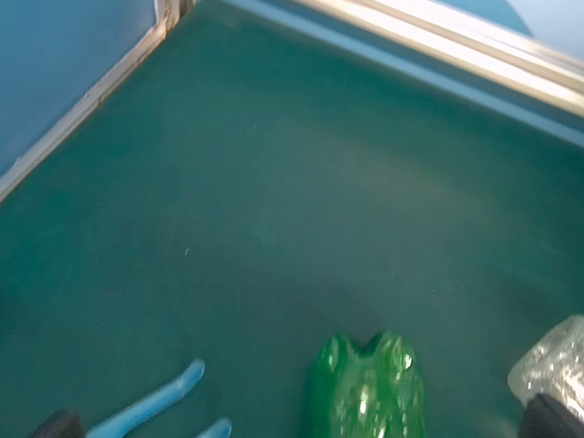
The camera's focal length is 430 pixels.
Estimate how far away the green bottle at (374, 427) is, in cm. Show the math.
True span ≈ 5.9 cm
Opposite edges: (309, 427), (424, 427)
Apparent span = 424 - 309 = 115 px
Depth = focal length · true span / apparent span = 430 · 5.9 / 115 = 22.1 cm
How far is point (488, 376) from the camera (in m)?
0.284
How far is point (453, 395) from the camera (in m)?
0.273
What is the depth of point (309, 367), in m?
0.267
